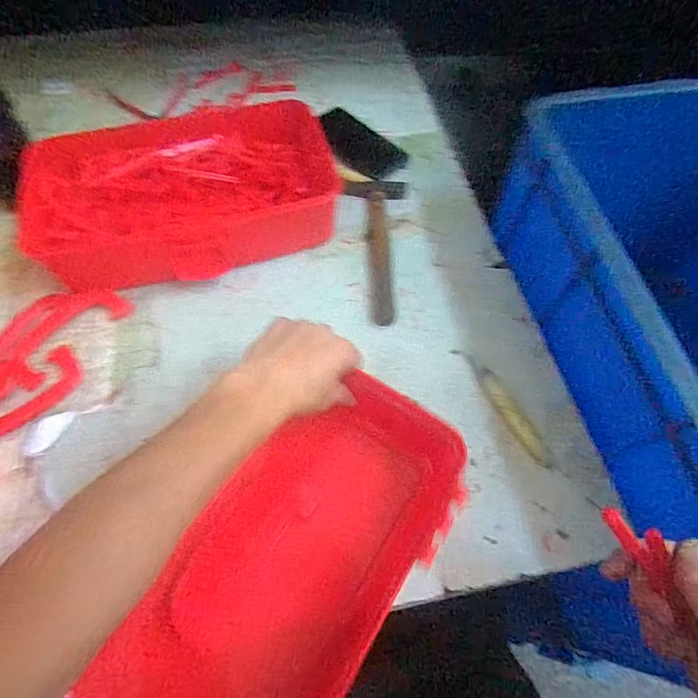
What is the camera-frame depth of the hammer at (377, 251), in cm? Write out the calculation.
Edges: (385, 181), (374, 324)
True size across the view ≈ 18.2 cm
Apparent size = sqrt((385 - 374)^2 + (324 - 181)^2) = 143 px
Focal length ≈ 430 px
Distance = focal length * true size / apparent size = 430 * 18.2 / 143 = 54.7 cm
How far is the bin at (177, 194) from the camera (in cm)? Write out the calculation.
Edges: (18, 232), (337, 173)
True size across the view ≈ 41.1 cm
Apparent size = sqrt((337 - 18)^2 + (232 - 173)^2) = 324 px
Distance = focal length * true size / apparent size = 430 * 41.1 / 324 = 54.5 cm
